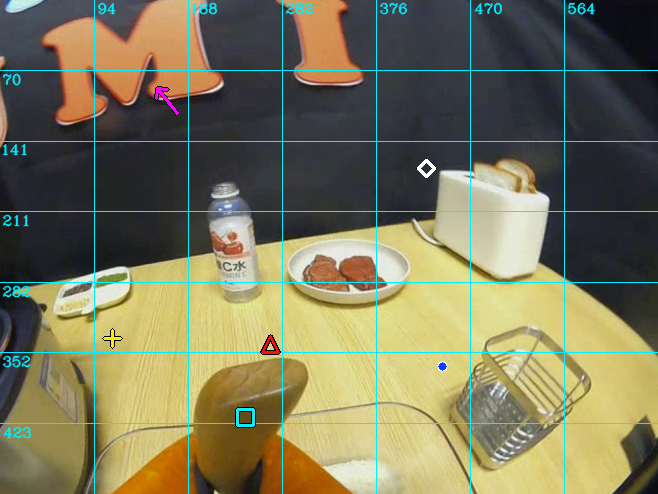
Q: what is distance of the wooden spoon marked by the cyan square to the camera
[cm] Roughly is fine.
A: 7 cm
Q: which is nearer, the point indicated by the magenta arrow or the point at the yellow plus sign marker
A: The point at the yellow plus sign marker
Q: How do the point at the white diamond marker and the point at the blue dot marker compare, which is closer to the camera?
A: The point at the blue dot marker
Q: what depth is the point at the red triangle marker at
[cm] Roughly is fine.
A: 39 cm
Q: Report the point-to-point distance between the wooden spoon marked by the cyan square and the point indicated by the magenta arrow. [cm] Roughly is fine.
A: 68 cm
